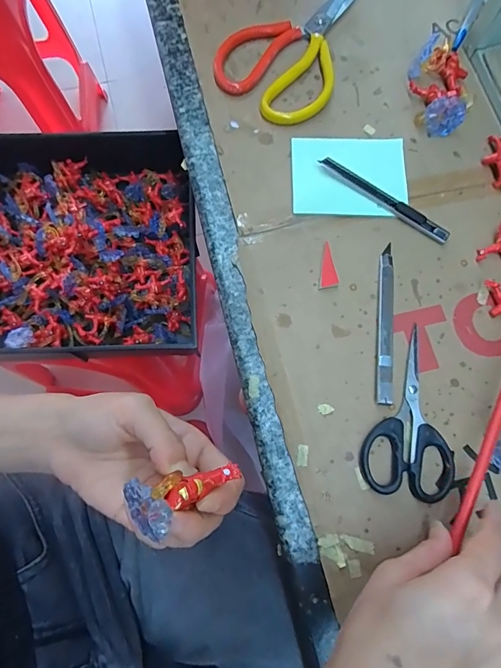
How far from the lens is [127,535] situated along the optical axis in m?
0.346

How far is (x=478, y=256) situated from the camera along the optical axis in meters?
0.329

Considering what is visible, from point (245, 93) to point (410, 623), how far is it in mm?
415

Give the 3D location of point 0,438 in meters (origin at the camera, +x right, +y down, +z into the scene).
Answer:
(-0.167, 0.070, 0.257)

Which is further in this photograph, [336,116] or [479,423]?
[336,116]

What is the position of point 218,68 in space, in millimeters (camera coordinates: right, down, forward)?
(-31, -251, 365)

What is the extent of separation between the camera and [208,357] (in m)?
0.937

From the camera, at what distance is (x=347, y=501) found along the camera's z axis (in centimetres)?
28.0

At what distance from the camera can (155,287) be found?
516mm

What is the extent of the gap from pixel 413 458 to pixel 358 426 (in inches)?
1.73

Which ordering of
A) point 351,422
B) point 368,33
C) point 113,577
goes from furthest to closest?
point 368,33
point 113,577
point 351,422

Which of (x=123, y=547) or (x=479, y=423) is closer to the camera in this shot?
(x=479, y=423)

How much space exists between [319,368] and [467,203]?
20.4 centimetres

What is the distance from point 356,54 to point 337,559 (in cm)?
44.9

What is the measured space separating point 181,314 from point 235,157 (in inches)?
10.11

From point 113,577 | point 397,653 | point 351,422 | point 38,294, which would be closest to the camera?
point 397,653

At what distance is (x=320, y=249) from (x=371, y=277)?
4.7cm

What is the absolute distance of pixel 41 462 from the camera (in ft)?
0.811

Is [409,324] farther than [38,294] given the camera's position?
No

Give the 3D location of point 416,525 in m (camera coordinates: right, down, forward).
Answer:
(0.119, 0.137, 0.276)

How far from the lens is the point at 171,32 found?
0.386 m

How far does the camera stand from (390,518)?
27.7cm

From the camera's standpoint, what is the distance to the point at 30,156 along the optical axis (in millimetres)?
572
